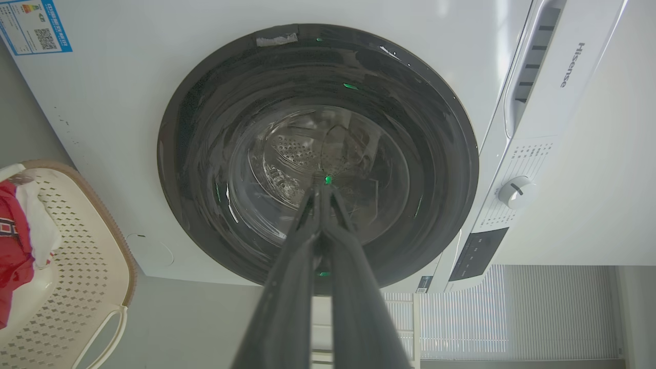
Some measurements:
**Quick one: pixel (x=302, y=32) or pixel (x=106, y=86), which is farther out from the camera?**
Between pixel (x=106, y=86) and pixel (x=302, y=32), the one lying at greater depth is pixel (x=106, y=86).

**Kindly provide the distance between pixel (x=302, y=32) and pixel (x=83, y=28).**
Measured in 3D, the distance from pixel (x=302, y=32) to pixel (x=83, y=28) is 12.4 inches.

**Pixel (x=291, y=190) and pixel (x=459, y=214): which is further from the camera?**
As for pixel (x=291, y=190) and pixel (x=459, y=214), the farther away is pixel (x=291, y=190).

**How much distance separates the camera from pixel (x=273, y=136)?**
Pixel (x=273, y=136) appears at a camera distance of 16.4 inches.

